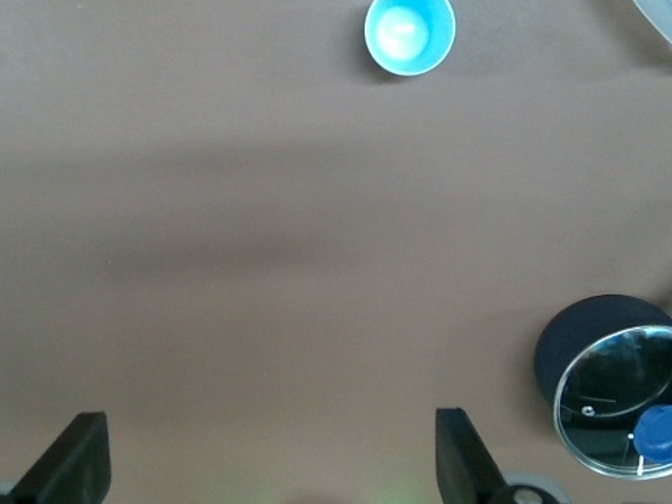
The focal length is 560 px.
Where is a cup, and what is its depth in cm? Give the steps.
Position in the image: (411, 25)
Opposite edges: (365, 28), (454, 28)
Size in the image = 454 - 365 = 89 px
Actual size ~ 7.9 cm
Distance = focal length * actual size / size in the image = 560 * 7.9 / 89 = 49.7 cm
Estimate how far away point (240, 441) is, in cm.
68.1
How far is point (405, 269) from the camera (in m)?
0.61
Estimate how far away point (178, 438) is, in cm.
68.7
